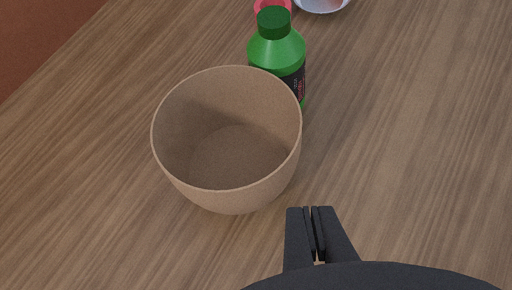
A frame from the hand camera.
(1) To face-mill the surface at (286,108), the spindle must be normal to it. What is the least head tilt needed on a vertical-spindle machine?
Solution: approximately 85°
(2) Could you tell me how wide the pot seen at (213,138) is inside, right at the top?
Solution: approximately 12 cm
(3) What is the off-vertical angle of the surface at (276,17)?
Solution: approximately 90°
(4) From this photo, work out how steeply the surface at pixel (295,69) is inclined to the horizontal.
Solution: approximately 90°
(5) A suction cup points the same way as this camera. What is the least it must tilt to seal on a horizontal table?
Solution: approximately 32°
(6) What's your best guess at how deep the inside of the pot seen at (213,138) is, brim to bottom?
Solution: approximately 8 cm
